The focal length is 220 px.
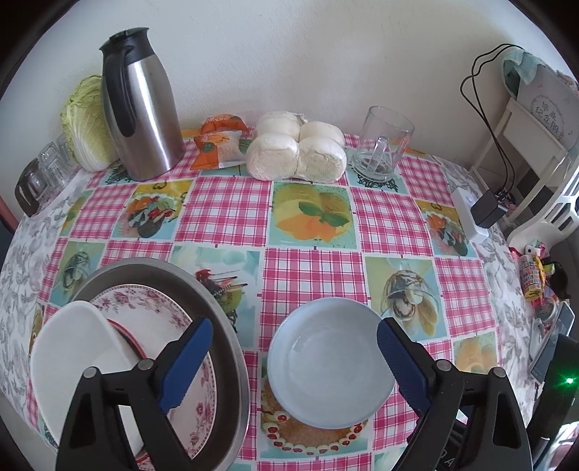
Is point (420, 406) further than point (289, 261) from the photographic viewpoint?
No

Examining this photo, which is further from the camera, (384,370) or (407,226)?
(407,226)

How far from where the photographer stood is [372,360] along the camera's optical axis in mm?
183

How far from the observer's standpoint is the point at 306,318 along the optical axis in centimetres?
19.2

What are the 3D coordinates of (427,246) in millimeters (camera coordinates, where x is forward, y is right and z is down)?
(296, 205, -13)

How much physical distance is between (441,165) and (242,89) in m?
0.49

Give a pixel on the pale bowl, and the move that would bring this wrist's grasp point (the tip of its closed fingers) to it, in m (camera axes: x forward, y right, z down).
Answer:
(331, 362), offset (0.062, 0.037, 0.067)

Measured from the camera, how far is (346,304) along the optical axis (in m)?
0.19

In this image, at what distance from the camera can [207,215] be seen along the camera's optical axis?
0.29 metres

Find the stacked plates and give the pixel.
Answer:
(156, 347)

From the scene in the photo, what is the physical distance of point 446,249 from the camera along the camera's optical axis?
298 millimetres

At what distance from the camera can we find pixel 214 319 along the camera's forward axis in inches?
6.64

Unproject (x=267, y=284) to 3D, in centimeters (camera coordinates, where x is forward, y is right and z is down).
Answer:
(25.0, -2.9, 3.3)

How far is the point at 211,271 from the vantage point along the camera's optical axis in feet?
0.82

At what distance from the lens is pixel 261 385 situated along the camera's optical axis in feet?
0.64

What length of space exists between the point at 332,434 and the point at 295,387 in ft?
0.25

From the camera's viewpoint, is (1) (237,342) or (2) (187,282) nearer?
(1) (237,342)

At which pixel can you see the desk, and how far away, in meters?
(224, 214), 0.289 meters

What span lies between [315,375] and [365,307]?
7.8 cm

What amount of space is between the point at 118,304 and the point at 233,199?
206mm

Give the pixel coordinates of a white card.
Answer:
(546, 108)
